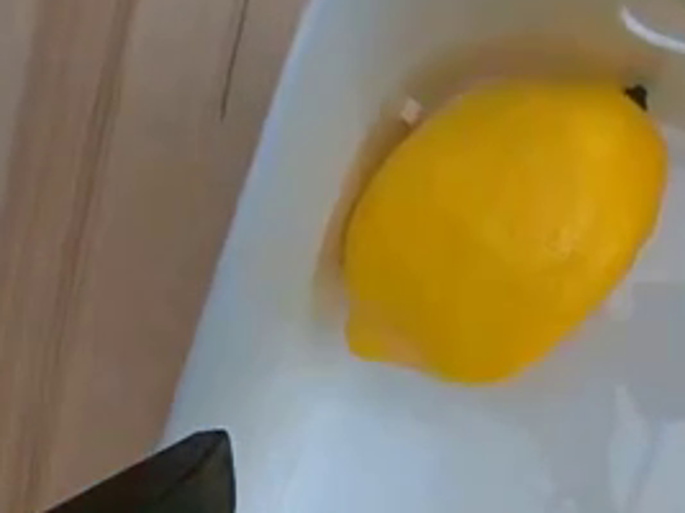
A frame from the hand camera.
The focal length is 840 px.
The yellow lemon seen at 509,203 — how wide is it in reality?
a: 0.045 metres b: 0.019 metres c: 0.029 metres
a

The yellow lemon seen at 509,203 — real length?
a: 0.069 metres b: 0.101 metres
a

